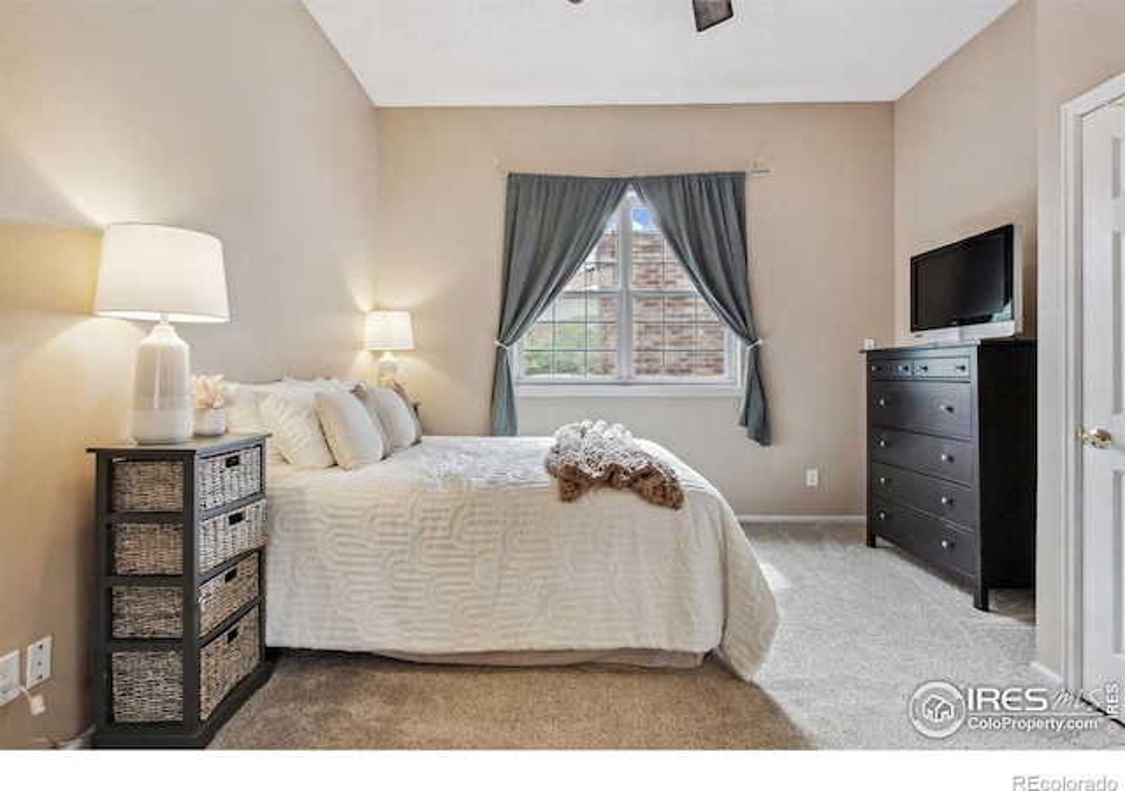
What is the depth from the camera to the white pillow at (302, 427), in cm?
213.5
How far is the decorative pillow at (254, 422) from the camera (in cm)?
206.6
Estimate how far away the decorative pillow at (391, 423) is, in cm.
276.4
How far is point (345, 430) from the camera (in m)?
2.19
